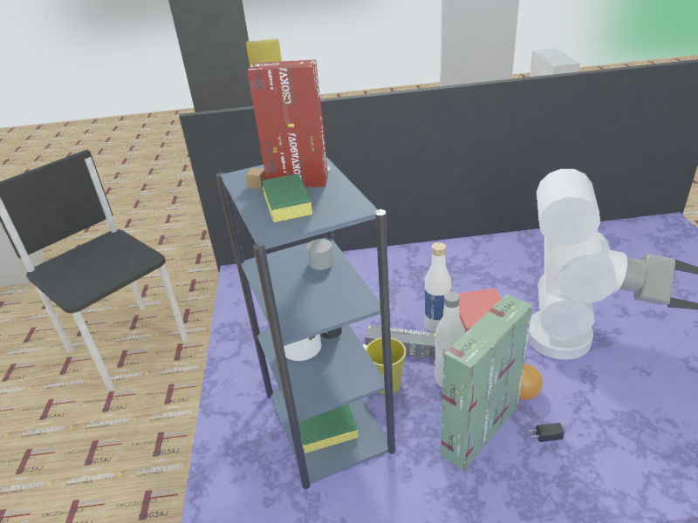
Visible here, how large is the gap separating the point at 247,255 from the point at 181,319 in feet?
3.385

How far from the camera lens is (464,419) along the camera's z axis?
0.969m

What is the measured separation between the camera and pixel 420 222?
5.402ft

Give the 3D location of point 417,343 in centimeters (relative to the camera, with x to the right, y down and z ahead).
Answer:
(15.5, 18.5, 127.8)

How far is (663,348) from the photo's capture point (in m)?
1.264

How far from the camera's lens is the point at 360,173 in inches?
60.58

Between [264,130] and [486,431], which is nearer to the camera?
[264,130]

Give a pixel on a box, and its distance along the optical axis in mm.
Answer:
[290,119], 807 mm

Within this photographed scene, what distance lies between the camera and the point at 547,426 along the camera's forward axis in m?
1.082

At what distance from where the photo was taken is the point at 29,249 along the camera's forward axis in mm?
2317

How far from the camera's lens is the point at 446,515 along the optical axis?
0.979 m

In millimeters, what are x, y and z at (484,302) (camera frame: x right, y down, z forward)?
(317, 95, 1315)

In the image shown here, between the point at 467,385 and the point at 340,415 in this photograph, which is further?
the point at 340,415

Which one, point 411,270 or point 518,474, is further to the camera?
point 411,270

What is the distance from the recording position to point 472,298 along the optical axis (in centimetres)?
132.9

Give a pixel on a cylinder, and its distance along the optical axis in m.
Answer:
(320, 254), 0.970 m

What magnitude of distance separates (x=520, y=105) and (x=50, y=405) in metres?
2.150

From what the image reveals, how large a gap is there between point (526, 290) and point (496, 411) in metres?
0.484

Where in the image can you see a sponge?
(328, 429)

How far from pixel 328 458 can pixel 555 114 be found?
3.456 feet
